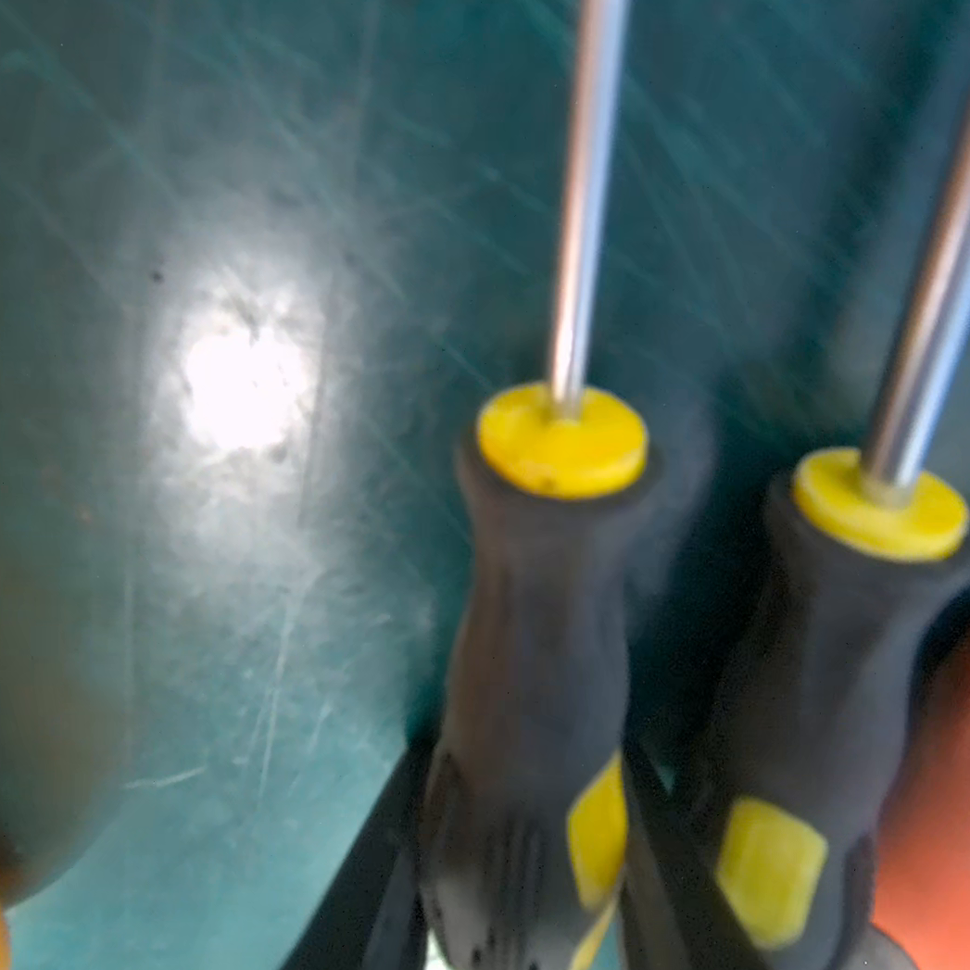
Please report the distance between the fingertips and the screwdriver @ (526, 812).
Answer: About 1.3 inches
